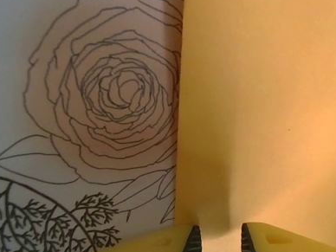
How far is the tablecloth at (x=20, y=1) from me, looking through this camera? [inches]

2.3 inches

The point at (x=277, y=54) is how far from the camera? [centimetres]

7.9 centimetres

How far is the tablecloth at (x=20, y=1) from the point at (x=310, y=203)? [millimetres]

97 millimetres

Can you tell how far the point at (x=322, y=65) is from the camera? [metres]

0.086 metres

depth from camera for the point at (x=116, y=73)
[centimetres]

6.9 centimetres

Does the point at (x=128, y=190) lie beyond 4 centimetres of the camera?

Yes

